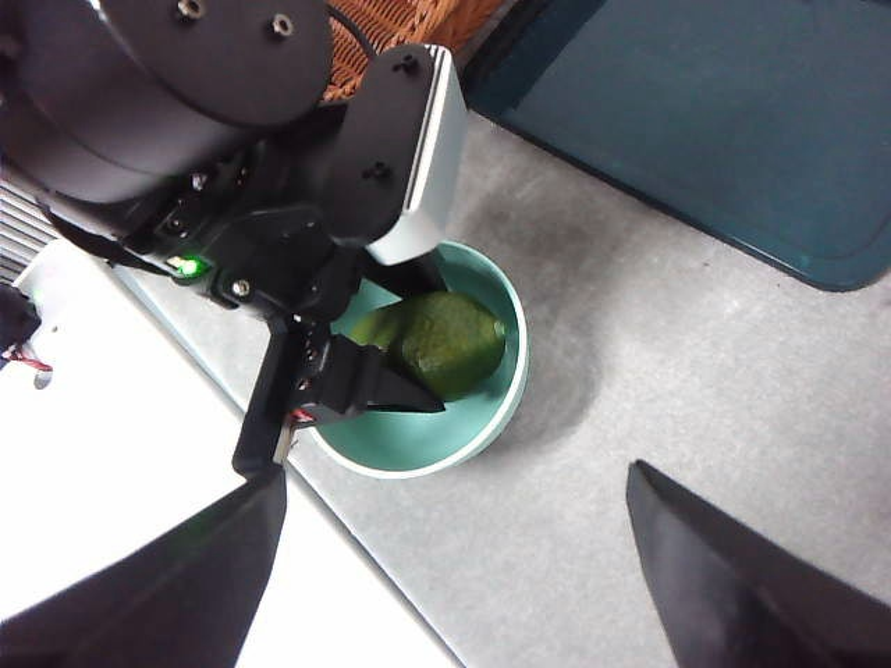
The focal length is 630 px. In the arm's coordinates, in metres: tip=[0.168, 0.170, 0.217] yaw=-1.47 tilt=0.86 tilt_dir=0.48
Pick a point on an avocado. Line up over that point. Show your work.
Avocado: pixel (443, 341)
Going straight down, the gripper lands at: (619, 554)
Offset right in the picture ≈ -0.056 m
Offset up in the picture ≈ 0.084 m
Picture right, in the arm's axes = (cos(yaw), sin(yaw)) = (cos(-1.47), sin(-1.47)) = (0.101, -0.995)
Picture up, in the arm's axes = (-sin(yaw), cos(yaw)) = (0.995, 0.101)
Move = offset right × picture right + offset up × picture up = -0.056 × (0.101, -0.995) + 0.084 × (0.995, 0.101) = (0.078, 0.064) m
Target = tip + move = (0.168, 0.170) + (0.078, 0.064) = (0.246, 0.234) m
Length of the move = √(0.078² + 0.064²) = 0.101 m
Already lined up (within 0.02 m)? 0.101 ≥ 0.02, so no
